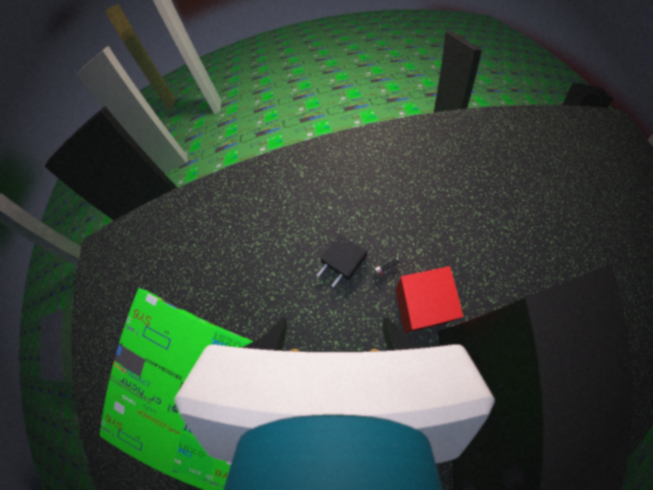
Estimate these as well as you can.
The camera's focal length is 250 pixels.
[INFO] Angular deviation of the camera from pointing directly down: 26 deg
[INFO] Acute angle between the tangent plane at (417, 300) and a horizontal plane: 0 deg
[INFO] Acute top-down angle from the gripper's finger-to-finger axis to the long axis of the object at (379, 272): 27 deg
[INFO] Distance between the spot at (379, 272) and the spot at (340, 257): 4.1 centimetres
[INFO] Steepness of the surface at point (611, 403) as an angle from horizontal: 0 deg
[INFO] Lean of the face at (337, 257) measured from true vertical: 90 deg
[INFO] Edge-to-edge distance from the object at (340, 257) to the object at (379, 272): 1.4 centimetres
